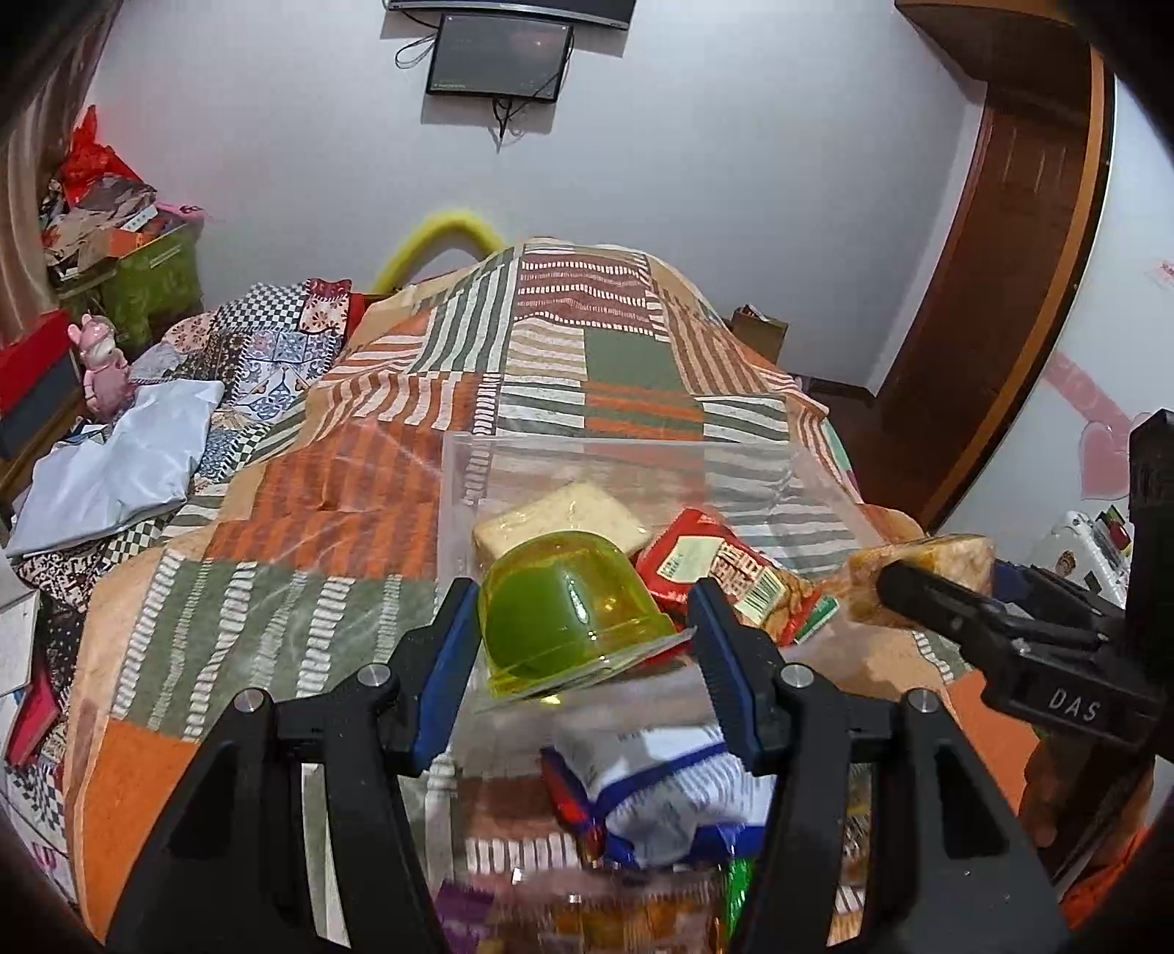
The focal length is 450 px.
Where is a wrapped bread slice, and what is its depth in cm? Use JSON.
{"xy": [560, 514], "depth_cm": 22.4}
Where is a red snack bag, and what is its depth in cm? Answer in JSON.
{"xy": [728, 566], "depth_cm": 23.2}
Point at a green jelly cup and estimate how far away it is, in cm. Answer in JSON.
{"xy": [569, 613], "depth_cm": 9.8}
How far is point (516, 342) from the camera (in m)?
0.469
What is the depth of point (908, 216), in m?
1.459
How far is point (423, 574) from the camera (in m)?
0.249
